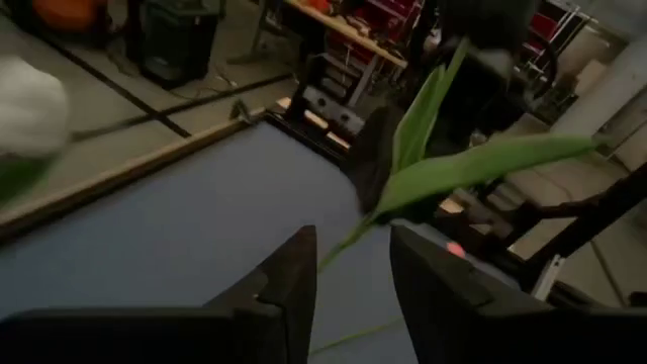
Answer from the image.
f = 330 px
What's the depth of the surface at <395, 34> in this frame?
The surface at <395, 34> sits about 118.5 inches away.
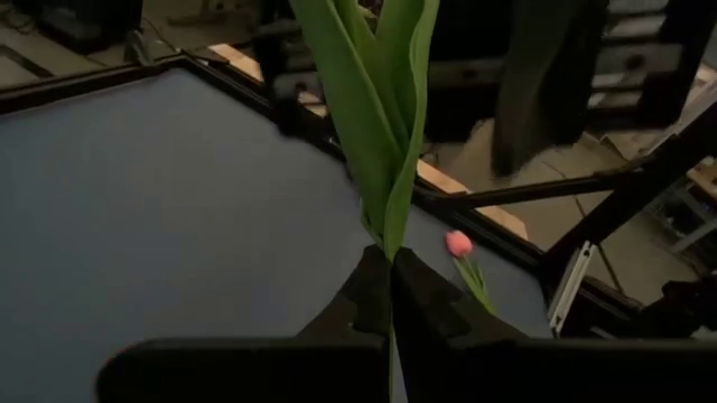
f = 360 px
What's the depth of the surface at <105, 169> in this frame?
The surface at <105, 169> sits about 15.2 inches away.
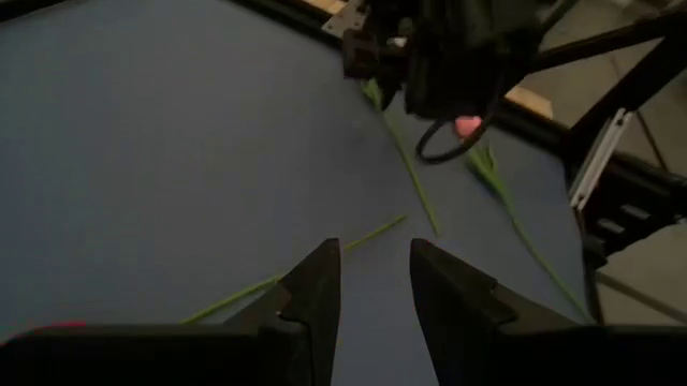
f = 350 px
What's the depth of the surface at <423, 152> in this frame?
The surface at <423, 152> sits about 18.0 inches away.
